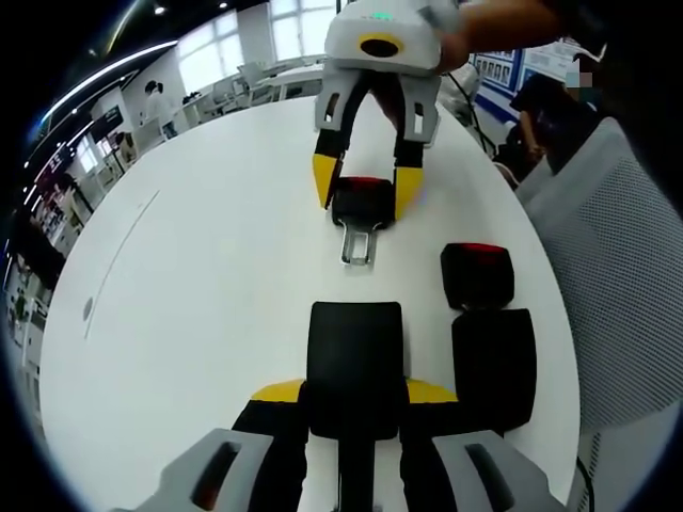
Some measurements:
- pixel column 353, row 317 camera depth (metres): 0.120
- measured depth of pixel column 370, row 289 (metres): 0.164
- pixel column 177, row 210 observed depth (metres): 0.234
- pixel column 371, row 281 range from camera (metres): 0.168
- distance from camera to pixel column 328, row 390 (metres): 0.100
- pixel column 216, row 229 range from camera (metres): 0.206
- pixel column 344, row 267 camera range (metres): 0.175
